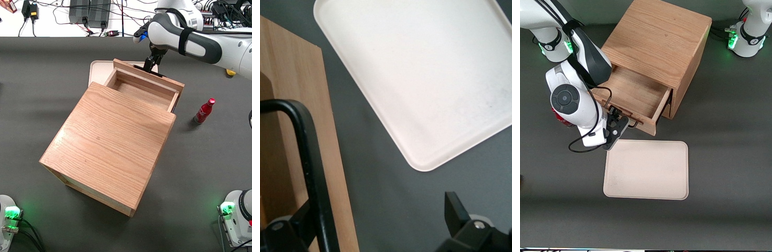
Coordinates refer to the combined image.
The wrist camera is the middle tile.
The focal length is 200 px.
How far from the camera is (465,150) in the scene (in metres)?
0.362

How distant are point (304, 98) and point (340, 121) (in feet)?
0.663

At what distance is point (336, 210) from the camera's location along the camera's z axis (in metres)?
0.216

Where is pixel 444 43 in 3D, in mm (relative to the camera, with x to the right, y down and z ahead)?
(102, -144, 347)

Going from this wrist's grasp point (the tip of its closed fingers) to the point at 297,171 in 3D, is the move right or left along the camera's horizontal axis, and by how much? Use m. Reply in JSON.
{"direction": "left", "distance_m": 0.069}

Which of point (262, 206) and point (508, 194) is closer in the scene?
point (262, 206)

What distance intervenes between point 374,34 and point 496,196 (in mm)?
373

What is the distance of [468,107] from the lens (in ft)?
1.155

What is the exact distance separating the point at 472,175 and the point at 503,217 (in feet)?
0.321

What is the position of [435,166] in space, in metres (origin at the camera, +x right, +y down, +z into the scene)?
(0.093, 0.076, 0.375)

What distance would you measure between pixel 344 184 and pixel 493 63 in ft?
1.000

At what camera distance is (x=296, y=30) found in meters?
0.402

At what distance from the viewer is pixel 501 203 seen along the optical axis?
36.1 centimetres

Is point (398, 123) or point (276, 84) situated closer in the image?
point (276, 84)

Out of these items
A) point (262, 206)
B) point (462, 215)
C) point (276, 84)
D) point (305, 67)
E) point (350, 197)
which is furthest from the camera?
point (350, 197)

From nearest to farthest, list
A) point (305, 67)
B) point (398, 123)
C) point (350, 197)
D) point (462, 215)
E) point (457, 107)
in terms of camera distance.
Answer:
1. point (462, 215)
2. point (305, 67)
3. point (457, 107)
4. point (398, 123)
5. point (350, 197)

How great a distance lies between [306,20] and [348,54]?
107 mm

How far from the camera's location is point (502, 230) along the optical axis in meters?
0.368

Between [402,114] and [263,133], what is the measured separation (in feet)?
0.874

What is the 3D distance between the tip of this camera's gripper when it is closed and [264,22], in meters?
0.170

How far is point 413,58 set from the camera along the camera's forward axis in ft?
1.186

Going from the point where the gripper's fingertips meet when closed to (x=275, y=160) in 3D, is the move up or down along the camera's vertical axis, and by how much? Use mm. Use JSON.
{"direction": "up", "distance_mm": 29}

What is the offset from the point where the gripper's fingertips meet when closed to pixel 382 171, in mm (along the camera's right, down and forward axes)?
(-4, 38, 247)

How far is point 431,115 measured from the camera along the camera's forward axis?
0.367 m

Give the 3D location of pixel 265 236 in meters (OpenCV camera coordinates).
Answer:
(-0.056, 0.052, 0.096)

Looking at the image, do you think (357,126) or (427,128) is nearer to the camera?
(427,128)

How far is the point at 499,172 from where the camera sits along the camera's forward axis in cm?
35.5
